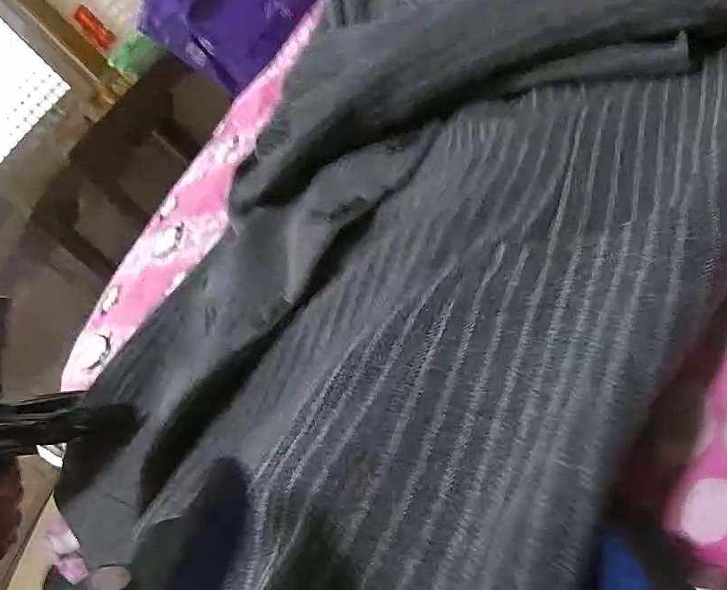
Query: Which of the point at (84,402) and the point at (309,246) is the camera farther from?
Result: point at (84,402)
Query: Give me the depth of the point at (45,14). Give it in meters. Number only.
Result: 2.281
Query: Of the point at (16,165) and the point at (203,43), which is a longer way from the camera?
Result: point at (16,165)
Query: If I'm looking through this camera, how far away is the point at (241,193)? Give it in meters. Number only.
Result: 0.396
Query: How far does the point at (723,407) lie from the point of view of this shot? Give it in meters. Number only.
Result: 0.107
